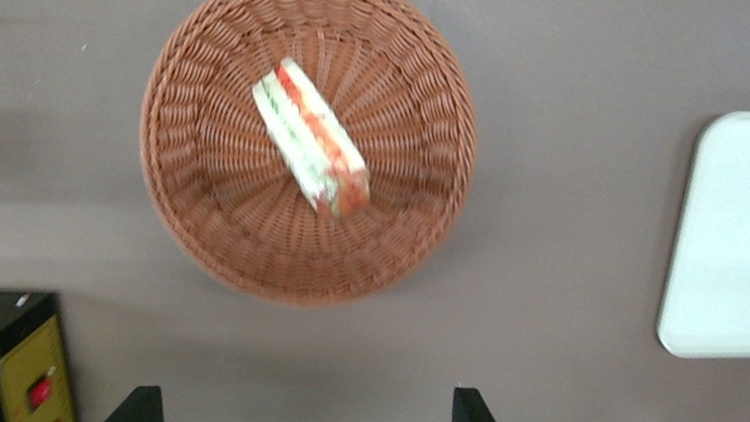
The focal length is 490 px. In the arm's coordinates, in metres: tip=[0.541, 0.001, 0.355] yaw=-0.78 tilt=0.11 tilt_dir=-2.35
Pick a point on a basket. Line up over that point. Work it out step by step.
Basket: pixel (194, 199)
Going straight down, the gripper lands at: (333, 194)
Error right in the picture ≈ -0.132 m
Error up in the picture ≈ 0.003 m
Picture right, in the arm's axes = (cos(yaw), sin(yaw)) = (cos(-0.78), sin(-0.78)) = (0.711, -0.703)
Picture up, in the arm's axes = (-sin(yaw), cos(yaw)) = (0.703, 0.711)
Move = error right · picture right + error up · picture up = -0.132 · (0.711, -0.703) + 0.003 · (0.703, 0.711) = (-0.092, 0.095) m
Goal = tip + move = (0.541, 0.001) + (-0.092, 0.095) = (0.449, 0.096) m
Length of the move = √((-0.092)² + 0.095²) = 0.132 m
Already lined up (within 0.02 m)? 0.132 ≥ 0.02, so no
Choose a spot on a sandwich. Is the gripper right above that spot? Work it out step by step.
Sandwich: pixel (311, 137)
Going straight down, the gripper lands at: (333, 194)
Error right in the picture ≈ -0.013 m
Error up in the picture ≈ 0.066 m
Picture right, in the arm's axes = (cos(yaw), sin(yaw)) = (cos(-0.78), sin(-0.78)) = (0.711, -0.703)
Picture up, in the arm's axes = (-sin(yaw), cos(yaw)) = (0.703, 0.711)
Move = error right · picture right + error up · picture up = -0.013 · (0.711, -0.703) + 0.066 · (0.703, 0.711) = (0.037, 0.056) m
Goal = tip + move = (0.541, 0.001) + (0.037, 0.056) = (0.578, 0.057) m
Length of the move = √(0.037² + 0.056²) = 0.067 m
Lined up (within 0.02 m)? 0.067 ≥ 0.02, so no
